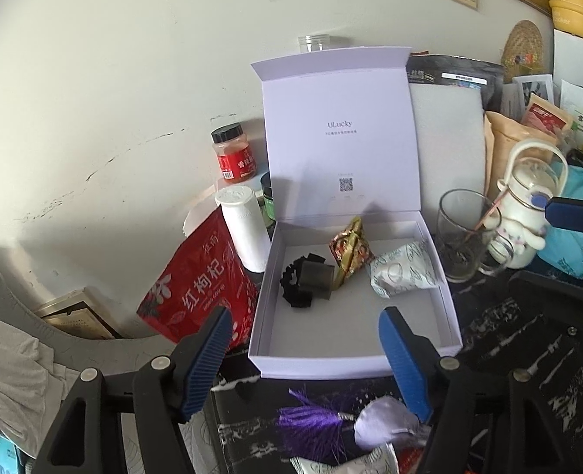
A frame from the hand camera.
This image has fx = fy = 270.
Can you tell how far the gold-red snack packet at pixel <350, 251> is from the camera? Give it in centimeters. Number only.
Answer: 33.6
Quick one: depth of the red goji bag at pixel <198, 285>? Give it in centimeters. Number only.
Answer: 27.4
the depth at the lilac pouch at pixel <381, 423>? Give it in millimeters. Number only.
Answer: 189
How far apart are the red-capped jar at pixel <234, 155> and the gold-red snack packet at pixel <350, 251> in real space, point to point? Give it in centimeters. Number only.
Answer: 29.0
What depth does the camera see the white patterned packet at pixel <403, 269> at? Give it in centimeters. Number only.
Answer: 30.1
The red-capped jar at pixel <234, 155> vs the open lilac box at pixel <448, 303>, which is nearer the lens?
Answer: open lilac box
